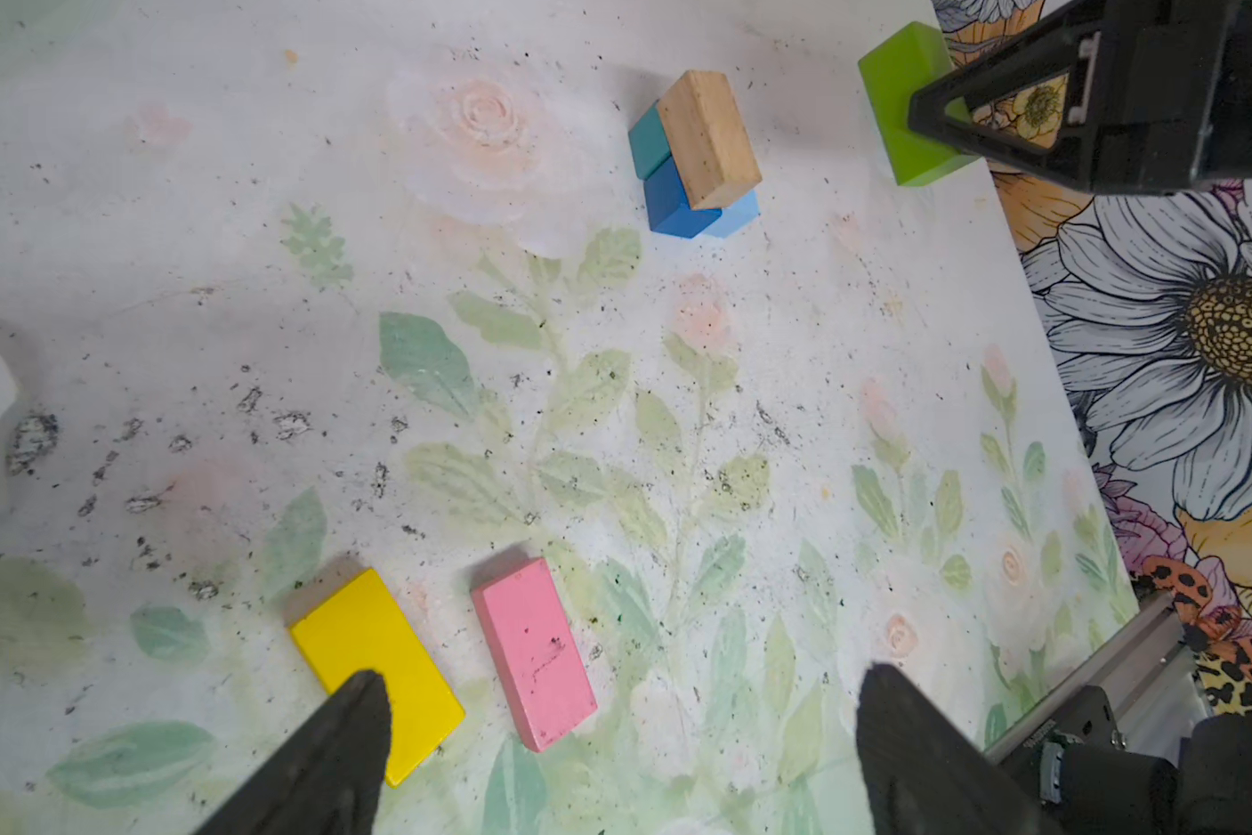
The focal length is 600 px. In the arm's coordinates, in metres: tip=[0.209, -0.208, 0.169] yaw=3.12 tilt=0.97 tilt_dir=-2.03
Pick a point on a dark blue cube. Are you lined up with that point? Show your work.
Dark blue cube: at (668, 206)
Spot straight below the gripper: (401, 663)
Error right in the picture ≈ 0.112 m
Error up in the picture ≈ 0.211 m
Picture right, in the arm's axes = (cos(yaw), sin(yaw)) = (cos(3.12), sin(3.12)) = (-1.000, 0.022)
Picture up, in the arm's axes = (-sin(yaw), cos(yaw)) = (-0.022, -1.000)
Move = error right · picture right + error up · picture up = 0.112 · (-1.000, 0.022) + 0.211 · (-0.022, -1.000) = (-0.117, -0.209) m
New position = tip + move = (0.209, -0.208) + (-0.117, -0.209) = (0.092, -0.417) m
Distance to move = √((-0.117)² + (-0.209)²) = 0.240 m
Lined up (within 0.02 m)? 0.240 ≥ 0.02, so no
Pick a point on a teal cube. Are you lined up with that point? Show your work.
Teal cube: at (643, 137)
Spot straight below the gripper: (401, 663)
Error right in the picture ≈ 0.101 m
Error up in the picture ≈ 0.254 m
Picture right, in the arm's axes = (cos(yaw), sin(yaw)) = (cos(3.12), sin(3.12)) = (-1.000, 0.022)
Picture up, in the arm's axes = (-sin(yaw), cos(yaw)) = (-0.022, -1.000)
Move = error right · picture right + error up · picture up = 0.101 · (-1.000, 0.022) + 0.254 · (-0.022, -1.000) = (-0.107, -0.252) m
New position = tip + move = (0.209, -0.208) + (-0.107, -0.252) = (0.102, -0.460) m
Distance to move = √((-0.107)² + (-0.252)²) = 0.274 m
Lined up (within 0.02 m)? 0.274 ≥ 0.02, so no
